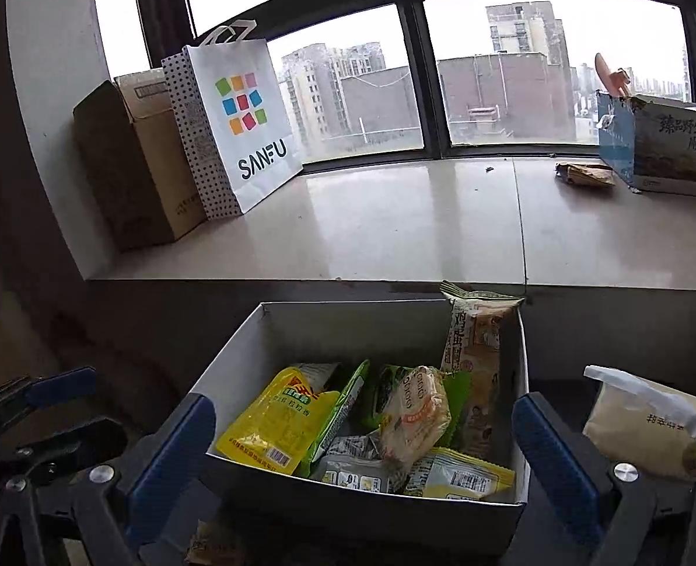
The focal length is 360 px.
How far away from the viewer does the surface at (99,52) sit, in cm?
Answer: 64 centimetres.
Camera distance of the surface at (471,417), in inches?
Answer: 11 inches.
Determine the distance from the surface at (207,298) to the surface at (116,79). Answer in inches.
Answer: 20 inches.
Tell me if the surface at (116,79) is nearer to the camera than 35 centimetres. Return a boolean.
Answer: False
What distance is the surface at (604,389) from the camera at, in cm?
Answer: 24 centimetres.
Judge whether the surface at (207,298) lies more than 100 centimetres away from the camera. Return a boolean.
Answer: False
